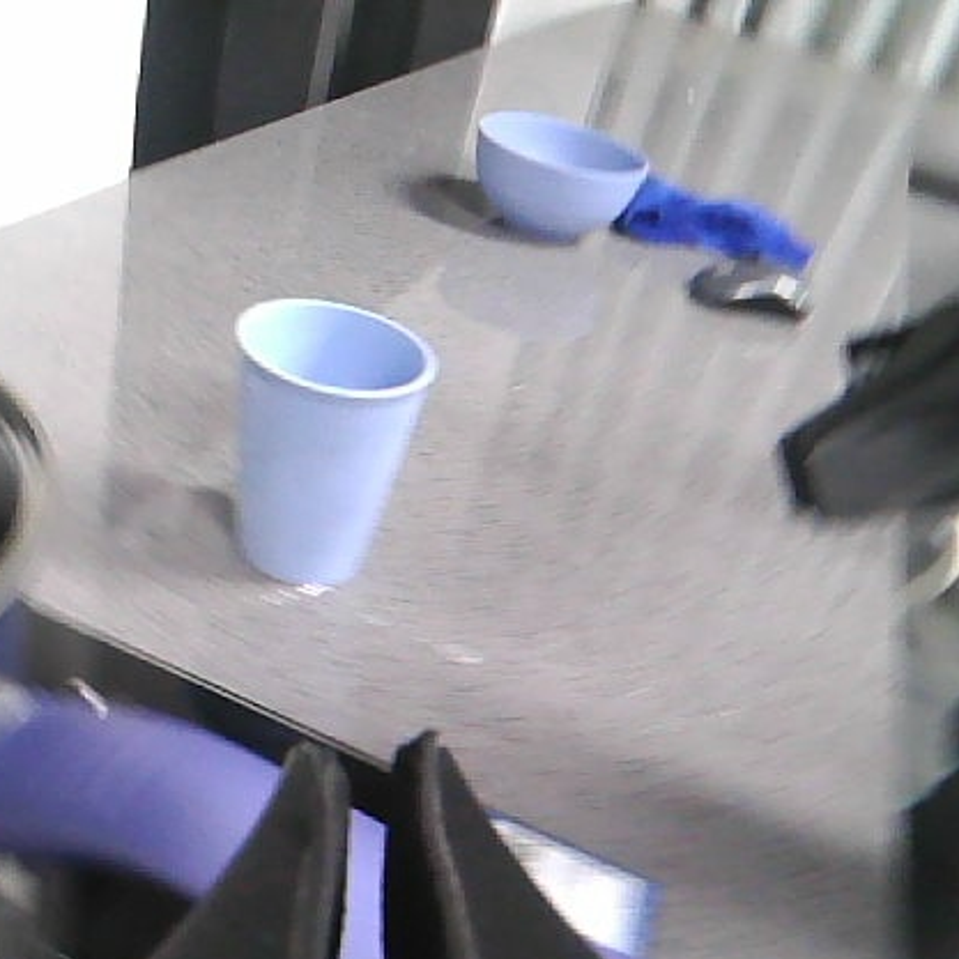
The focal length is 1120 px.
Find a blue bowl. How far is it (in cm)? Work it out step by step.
Location: (559, 178)
Opposite edges: (477, 155), (626, 201)
Size in pixels = √((626 − 477)² + (201 − 155)²) = 156 px
Actual size ≈ 12.7 cm
Depth = focal length × actual size ÷ size in pixels = 1120 × 12.7 ÷ 156 = 91.2 cm
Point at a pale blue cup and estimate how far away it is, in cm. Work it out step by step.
Location: (323, 477)
Opposite edges: (336, 304), (336, 582)
Size in pixels = 582 − 304 = 278 px
Actual size ≈ 12.3 cm
Depth = focal length × actual size ÷ size in pixels = 1120 × 12.3 ÷ 278 = 49.6 cm
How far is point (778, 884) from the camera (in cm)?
41.2
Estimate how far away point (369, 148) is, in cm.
106.6
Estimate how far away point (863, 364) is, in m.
0.307
